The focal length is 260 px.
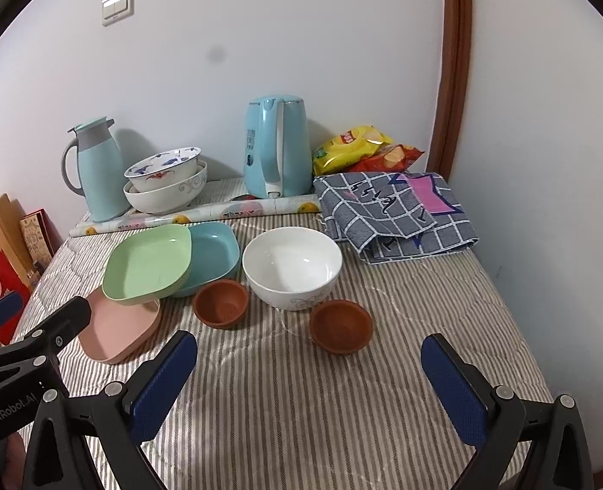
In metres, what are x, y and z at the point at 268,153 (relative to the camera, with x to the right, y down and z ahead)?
(-0.054, -0.148, 0.408)

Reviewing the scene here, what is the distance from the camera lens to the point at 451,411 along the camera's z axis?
6.9 centimetres

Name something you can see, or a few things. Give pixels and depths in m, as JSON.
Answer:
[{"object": "blue plate", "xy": [219, 253], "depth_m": 0.402}, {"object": "pink plate", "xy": [120, 331], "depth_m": 0.289}, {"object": "white bowl", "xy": [292, 266], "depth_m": 0.364}, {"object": "striped quilted counter", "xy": [347, 416], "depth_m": 0.222}]

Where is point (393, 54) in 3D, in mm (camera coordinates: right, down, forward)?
(213, -459, 479)

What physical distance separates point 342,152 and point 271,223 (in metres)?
0.22

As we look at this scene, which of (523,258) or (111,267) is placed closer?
(111,267)

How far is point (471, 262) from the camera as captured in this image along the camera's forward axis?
39.5 centimetres

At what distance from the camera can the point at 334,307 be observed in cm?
30.2

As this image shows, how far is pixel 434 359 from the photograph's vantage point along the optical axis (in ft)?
0.29

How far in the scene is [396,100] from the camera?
556 millimetres

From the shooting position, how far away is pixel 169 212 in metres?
0.48

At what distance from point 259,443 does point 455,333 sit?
0.897 ft

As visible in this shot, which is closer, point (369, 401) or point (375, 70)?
point (369, 401)

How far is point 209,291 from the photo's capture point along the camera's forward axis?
0.32 m

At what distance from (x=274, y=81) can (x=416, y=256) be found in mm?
474

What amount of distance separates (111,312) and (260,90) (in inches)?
20.89

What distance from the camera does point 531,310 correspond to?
35.5 cm

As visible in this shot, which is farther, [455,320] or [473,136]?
[473,136]
